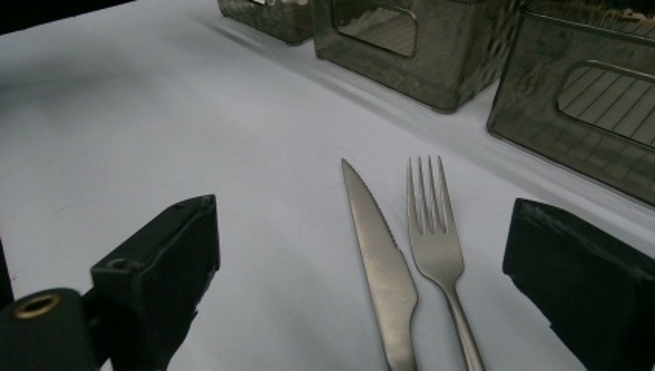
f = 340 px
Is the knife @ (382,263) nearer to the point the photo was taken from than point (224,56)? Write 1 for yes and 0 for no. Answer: 1
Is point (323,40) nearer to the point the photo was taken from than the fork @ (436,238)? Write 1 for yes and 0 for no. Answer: 0
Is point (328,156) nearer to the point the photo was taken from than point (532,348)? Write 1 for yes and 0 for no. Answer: 0
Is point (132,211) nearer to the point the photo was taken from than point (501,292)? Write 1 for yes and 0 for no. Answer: 0
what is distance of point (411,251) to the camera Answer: 16.6 centimetres.
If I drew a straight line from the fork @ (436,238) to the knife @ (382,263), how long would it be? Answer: 3.1 centimetres.
